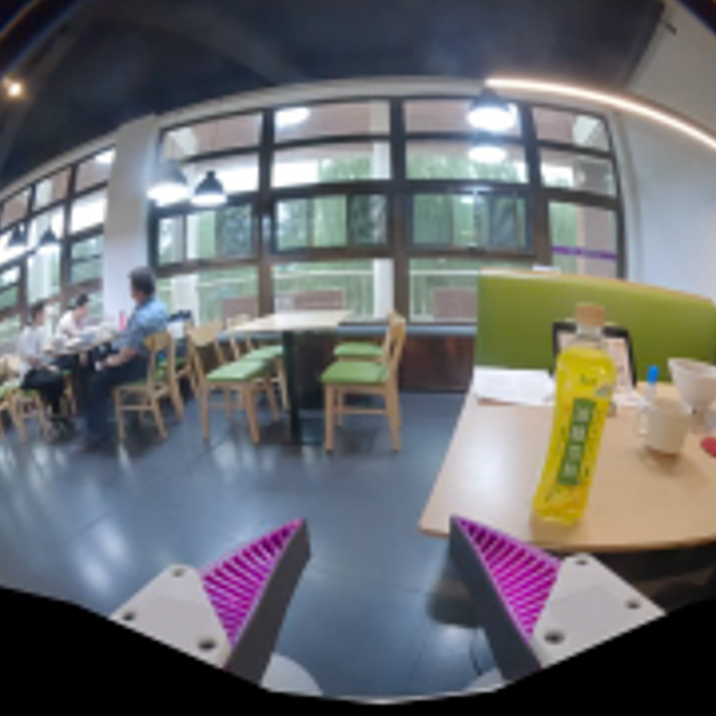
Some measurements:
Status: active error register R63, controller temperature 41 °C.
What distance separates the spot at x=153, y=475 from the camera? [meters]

1.77 metres

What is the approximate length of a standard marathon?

A standard marathon is approximately 42.2 kilometres long.

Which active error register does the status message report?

The status message reports active error register R63.

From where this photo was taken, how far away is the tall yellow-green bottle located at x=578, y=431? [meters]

0.27 metres

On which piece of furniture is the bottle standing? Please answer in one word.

Table

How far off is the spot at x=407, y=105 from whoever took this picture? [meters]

2.83 metres

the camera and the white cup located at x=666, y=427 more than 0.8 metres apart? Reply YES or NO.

NO

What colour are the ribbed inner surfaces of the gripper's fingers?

Purple or magenta.

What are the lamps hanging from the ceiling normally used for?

They are normally used for lighting the room.

